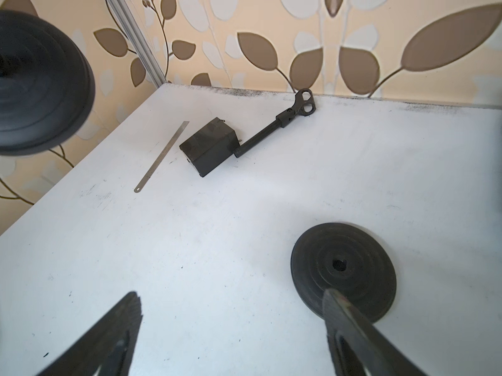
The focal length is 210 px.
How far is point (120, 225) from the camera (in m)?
0.419
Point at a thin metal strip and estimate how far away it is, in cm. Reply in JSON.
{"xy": [182, 127], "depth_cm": 55.4}
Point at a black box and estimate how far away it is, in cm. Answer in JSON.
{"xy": [211, 144], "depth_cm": 40.2}
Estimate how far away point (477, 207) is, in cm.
25.0
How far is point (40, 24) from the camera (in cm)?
19.4
